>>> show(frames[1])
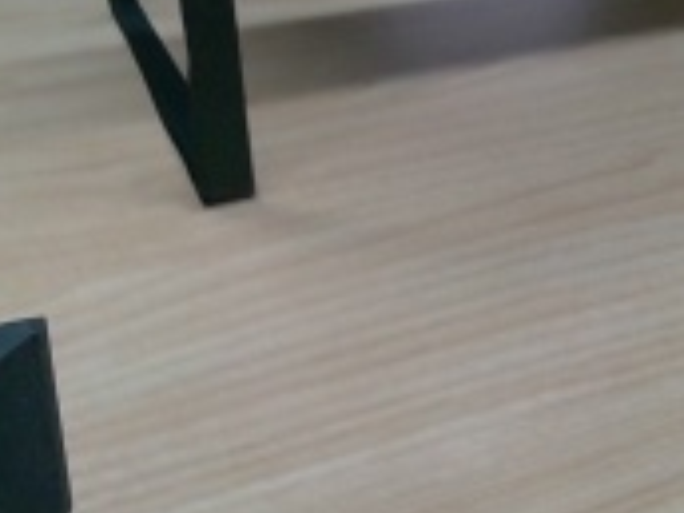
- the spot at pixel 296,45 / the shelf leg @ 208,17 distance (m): 0.17
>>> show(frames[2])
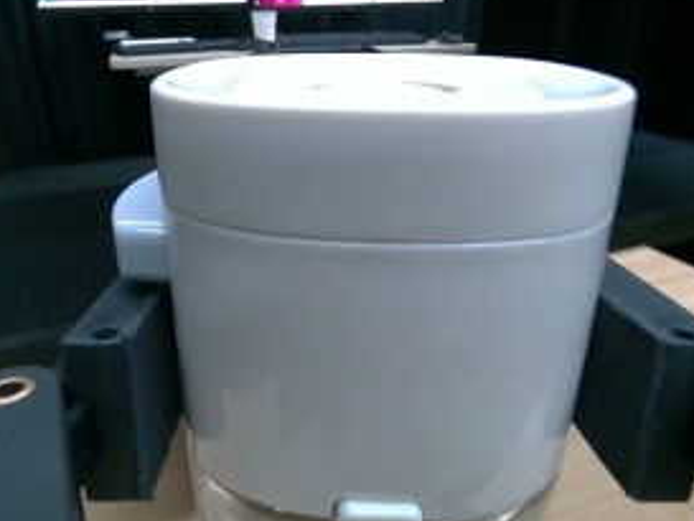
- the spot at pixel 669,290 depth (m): 0.54
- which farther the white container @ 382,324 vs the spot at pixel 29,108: spot at pixel 29,108
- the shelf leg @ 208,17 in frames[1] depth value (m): 0.29
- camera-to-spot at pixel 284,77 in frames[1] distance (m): 0.42
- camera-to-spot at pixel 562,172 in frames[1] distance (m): 0.32
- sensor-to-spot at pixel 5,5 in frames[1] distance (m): 0.54
